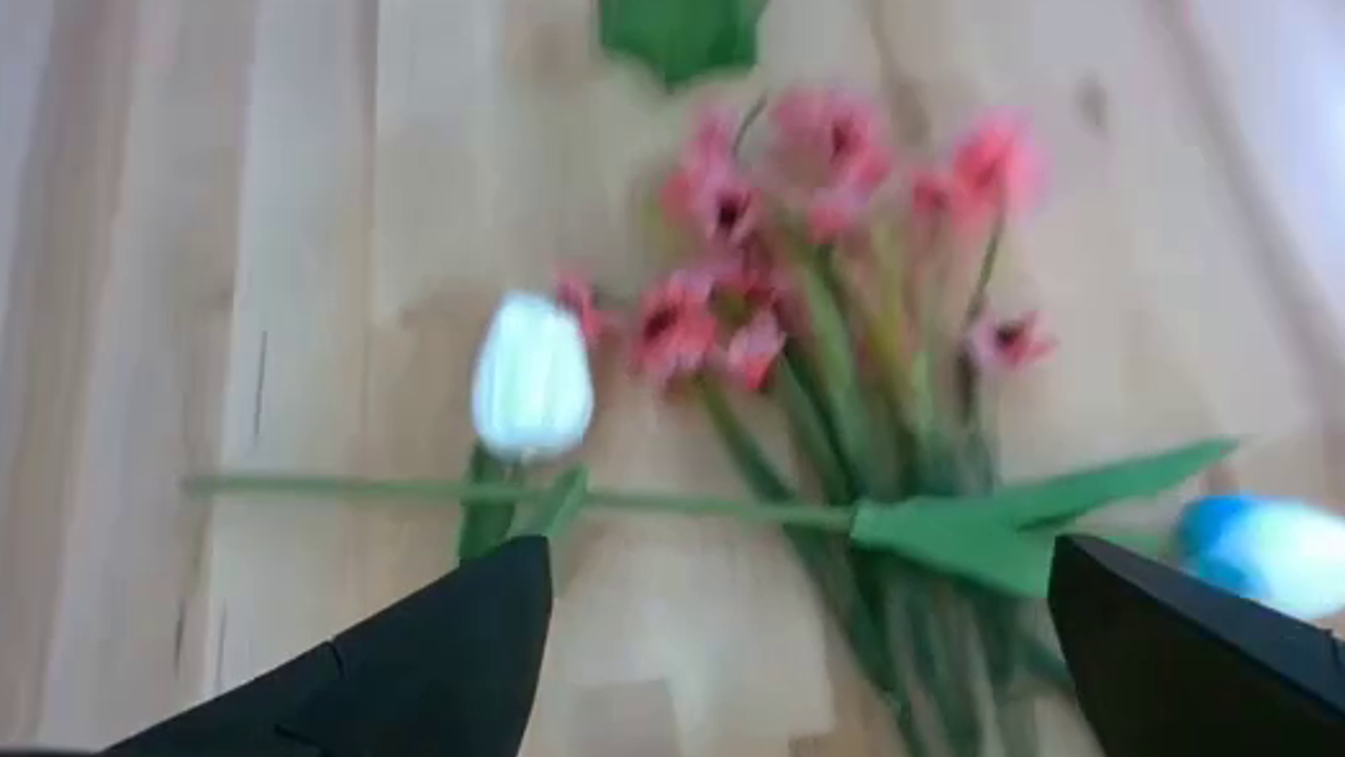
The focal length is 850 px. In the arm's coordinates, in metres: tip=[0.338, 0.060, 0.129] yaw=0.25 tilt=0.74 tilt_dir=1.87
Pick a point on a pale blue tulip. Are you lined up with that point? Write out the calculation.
Pale blue tulip: pixel (1274, 552)
Spot straight below the gripper: (818, 698)
Gap right in the image ≈ 0.122 m
Gap up in the image ≈ 0.034 m
Image right, in the arm's axes = (cos(yaw), sin(yaw)) = (cos(0.25), sin(0.25)) = (0.969, 0.247)
Image up, in the arm's axes = (-sin(yaw), cos(yaw)) = (-0.247, 0.969)
Move = gap right × image right + gap up × image up = 0.122 × (0.969, 0.247) + 0.034 × (-0.247, 0.969) = (0.110, 0.063) m
New position = tip + move = (0.338, 0.060) + (0.110, 0.063) = (0.448, 0.123) m
Distance to move = √(0.110² + 0.063²) = 0.127 m
Lined up (within 0.02 m)? 0.127 ≥ 0.02, so no
